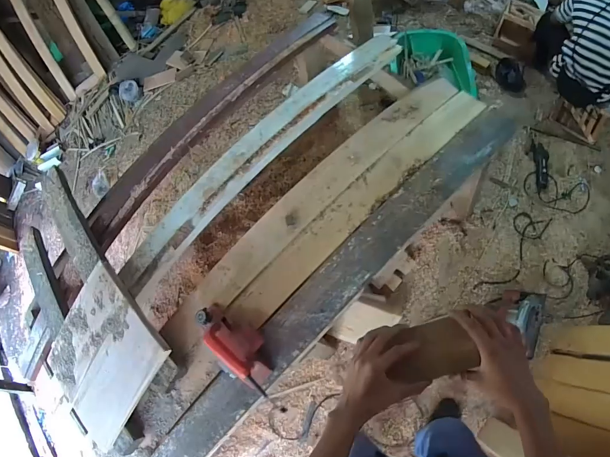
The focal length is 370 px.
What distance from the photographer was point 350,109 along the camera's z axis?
6.137 ft

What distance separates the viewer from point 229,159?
4.115 feet

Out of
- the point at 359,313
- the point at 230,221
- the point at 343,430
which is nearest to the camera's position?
the point at 343,430

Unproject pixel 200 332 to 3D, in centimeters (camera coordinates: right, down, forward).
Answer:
(-33.6, 30.3, 106.0)

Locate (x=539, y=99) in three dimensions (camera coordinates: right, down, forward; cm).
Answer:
(127.3, -78.0, 166.7)

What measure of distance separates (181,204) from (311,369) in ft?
2.685

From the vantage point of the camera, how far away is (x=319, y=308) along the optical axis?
38.95 inches

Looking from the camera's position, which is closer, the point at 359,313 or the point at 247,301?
the point at 247,301

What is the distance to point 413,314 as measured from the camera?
143.1cm

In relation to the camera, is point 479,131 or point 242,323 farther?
point 479,131

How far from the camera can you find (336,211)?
1089 mm

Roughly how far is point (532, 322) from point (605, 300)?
39.5 cm

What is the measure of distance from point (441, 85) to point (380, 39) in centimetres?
35.5

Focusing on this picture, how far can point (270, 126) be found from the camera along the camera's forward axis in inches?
48.72

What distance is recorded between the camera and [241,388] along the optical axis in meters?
0.971

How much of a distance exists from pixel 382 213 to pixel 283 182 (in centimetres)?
66.6

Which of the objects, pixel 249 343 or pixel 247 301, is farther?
pixel 247 301

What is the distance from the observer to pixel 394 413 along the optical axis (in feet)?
4.340

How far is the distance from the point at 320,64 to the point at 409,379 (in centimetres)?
155.5

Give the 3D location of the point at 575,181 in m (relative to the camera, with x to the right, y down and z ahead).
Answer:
(1.324, -0.268, 1.448)

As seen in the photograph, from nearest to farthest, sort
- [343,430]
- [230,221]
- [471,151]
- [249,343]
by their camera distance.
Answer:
[343,430] → [249,343] → [471,151] → [230,221]

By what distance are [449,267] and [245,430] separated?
115.6 centimetres

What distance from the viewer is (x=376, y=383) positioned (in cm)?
46.5
